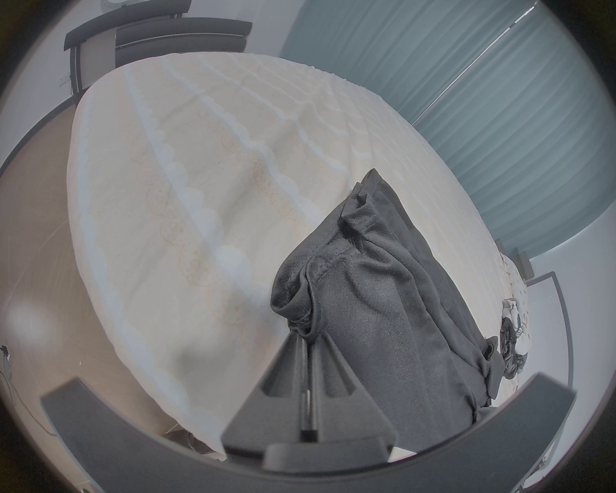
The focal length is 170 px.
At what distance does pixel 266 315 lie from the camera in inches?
3.61

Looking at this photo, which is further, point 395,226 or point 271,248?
point 395,226

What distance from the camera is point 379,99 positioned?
70.8cm

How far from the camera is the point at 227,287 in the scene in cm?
8.6

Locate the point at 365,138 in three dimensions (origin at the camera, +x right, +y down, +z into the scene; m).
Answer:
(0.104, -0.192, 0.254)

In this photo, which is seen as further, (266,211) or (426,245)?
(426,245)

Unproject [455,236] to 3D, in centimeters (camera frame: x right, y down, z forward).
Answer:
(32.8, -2.2, 29.3)

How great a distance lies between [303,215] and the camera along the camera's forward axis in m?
0.133

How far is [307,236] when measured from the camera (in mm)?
126

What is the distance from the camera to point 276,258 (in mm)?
108

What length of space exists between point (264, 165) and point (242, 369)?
15.0 centimetres

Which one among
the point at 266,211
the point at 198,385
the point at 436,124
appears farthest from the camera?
the point at 436,124

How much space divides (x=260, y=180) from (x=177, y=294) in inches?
3.94

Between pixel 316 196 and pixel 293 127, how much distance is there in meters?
0.108

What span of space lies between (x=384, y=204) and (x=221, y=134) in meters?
0.198

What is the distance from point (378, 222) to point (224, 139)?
0.174 metres

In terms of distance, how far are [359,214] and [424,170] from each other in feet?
1.319

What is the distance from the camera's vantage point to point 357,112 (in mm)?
320

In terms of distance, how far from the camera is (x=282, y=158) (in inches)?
5.87

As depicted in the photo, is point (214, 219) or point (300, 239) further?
point (300, 239)

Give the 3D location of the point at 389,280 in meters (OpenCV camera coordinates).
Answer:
(0.078, 0.033, 0.148)

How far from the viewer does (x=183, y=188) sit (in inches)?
3.77

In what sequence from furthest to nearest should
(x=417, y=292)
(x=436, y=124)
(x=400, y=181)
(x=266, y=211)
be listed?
(x=436, y=124) → (x=400, y=181) → (x=417, y=292) → (x=266, y=211)
